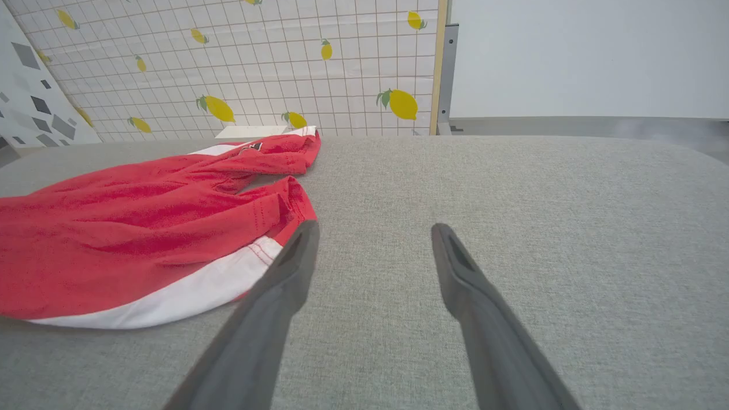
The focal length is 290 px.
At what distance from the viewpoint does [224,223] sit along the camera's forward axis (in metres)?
0.214

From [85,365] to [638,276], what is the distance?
0.368m

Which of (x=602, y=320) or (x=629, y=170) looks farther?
(x=629, y=170)

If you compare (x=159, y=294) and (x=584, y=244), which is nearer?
(x=159, y=294)

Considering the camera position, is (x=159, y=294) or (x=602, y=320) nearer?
(x=602, y=320)

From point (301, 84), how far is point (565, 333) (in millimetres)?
845

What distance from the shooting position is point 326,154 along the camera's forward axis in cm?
34.7

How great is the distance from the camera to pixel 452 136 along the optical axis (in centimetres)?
38.2

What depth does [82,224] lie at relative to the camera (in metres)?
0.204

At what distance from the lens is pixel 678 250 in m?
0.205

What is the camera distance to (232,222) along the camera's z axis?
21.5 centimetres

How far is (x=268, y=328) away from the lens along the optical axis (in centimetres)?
6.8

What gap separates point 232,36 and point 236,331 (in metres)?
0.915

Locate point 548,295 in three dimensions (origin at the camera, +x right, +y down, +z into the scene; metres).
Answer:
(0.119, 0.058, 0.184)

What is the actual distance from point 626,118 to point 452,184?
3.547ft

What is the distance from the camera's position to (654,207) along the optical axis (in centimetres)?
24.1

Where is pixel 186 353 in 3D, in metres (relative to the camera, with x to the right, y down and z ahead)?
(-0.110, 0.092, 0.174)

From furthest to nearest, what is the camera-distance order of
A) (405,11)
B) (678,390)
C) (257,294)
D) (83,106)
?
(83,106)
(405,11)
(678,390)
(257,294)

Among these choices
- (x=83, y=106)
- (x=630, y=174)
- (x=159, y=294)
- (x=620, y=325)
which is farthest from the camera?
(x=83, y=106)

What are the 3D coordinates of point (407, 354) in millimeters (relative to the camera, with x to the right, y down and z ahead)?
(25, 86, 164)

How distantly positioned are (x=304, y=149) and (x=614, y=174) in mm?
327

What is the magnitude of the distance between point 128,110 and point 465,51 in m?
1.149

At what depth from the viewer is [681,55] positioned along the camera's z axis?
79.3 centimetres
